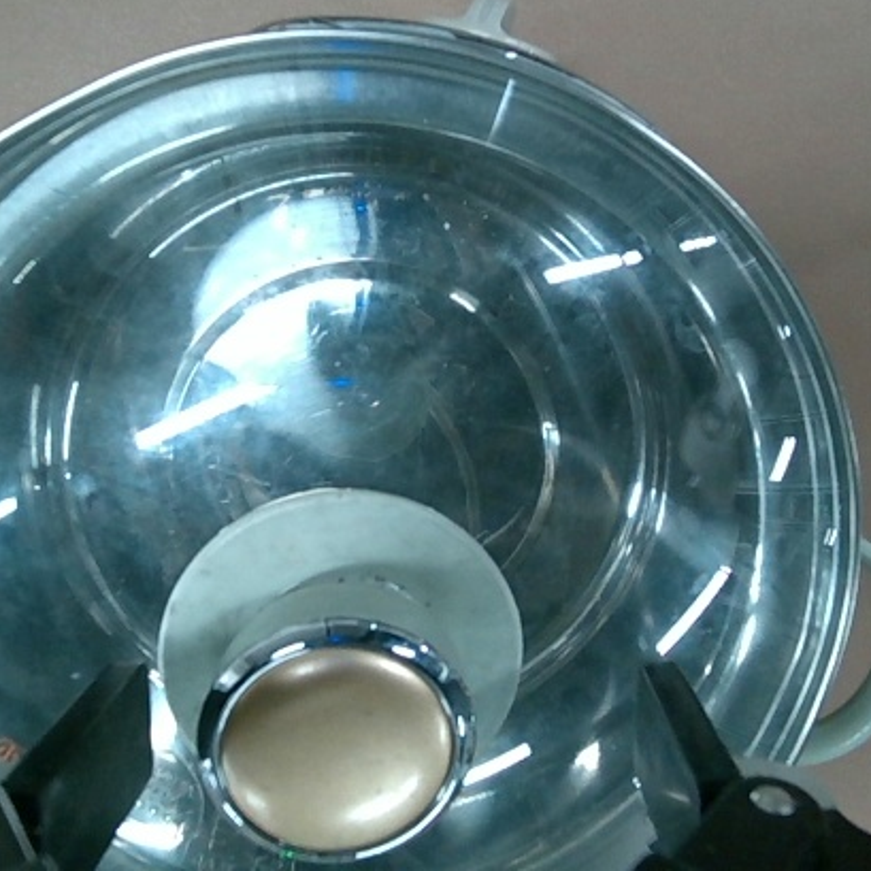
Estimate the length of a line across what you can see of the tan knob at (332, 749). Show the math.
Actual span ~ 3.7 cm
Edges: (229, 792), (446, 703)
Span in pixels = sqrt((446 - 229)**2 + (792 - 703)**2) = 235 px
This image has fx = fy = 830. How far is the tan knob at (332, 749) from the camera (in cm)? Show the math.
Distance = focal length * actual span / span in pixels = 830 * 3.7 / 235 = 13.1 cm
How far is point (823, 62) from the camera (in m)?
0.314
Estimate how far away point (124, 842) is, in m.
0.204
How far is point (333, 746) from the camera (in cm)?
13.2
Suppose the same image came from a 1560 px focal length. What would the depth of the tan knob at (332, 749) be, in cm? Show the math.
Distance = focal length * actual span / span in pixels = 1560 * 3.7 / 235 = 24.6 cm
